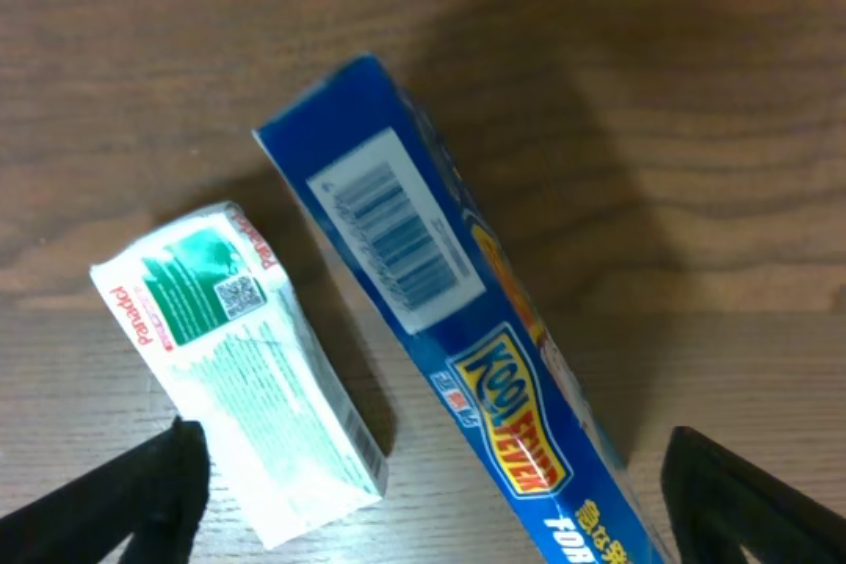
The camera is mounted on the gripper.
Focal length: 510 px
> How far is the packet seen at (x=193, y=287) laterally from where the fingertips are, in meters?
0.083 m to the left
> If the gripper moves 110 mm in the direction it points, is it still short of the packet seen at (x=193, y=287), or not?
Nope
